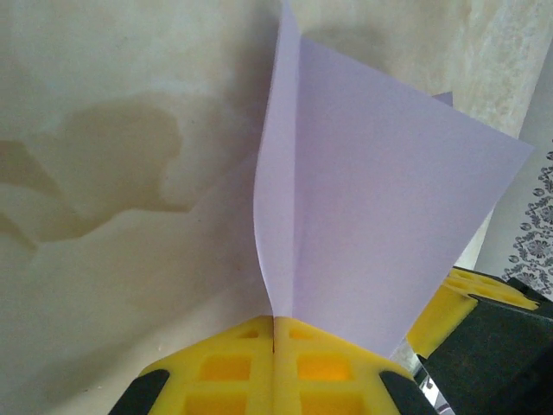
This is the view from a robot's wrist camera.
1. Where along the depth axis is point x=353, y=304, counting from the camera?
It's 12.3 cm away.
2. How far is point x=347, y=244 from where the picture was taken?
11.7 cm, roughly.
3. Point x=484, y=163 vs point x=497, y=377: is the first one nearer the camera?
Yes
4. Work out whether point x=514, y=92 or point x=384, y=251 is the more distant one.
Point x=514, y=92 is further.
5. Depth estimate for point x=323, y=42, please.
Somewhere near 10.9 cm.
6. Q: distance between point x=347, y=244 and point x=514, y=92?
Approximately 38.0 cm.
